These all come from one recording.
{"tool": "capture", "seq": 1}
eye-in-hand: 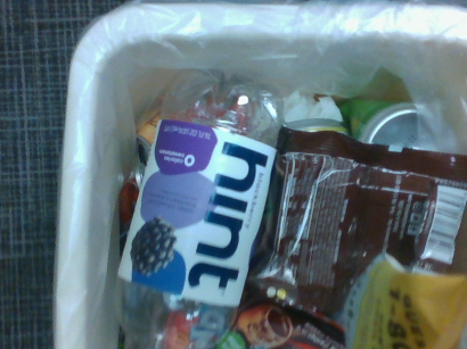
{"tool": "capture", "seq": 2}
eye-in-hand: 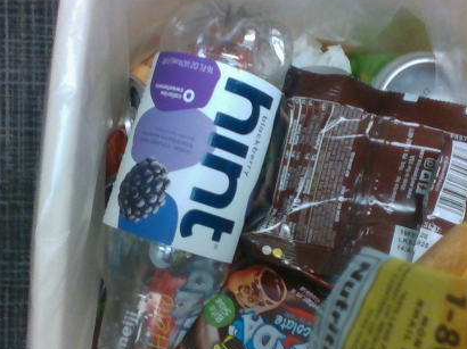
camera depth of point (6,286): 44.9 centimeters
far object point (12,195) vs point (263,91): Point (12,195)
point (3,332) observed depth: 44.5 centimeters
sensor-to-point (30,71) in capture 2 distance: 46.6 centimeters
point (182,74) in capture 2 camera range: 29.6 centimeters
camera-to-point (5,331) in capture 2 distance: 44.5 centimeters
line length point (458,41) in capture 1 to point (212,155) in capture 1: 13.0 centimeters
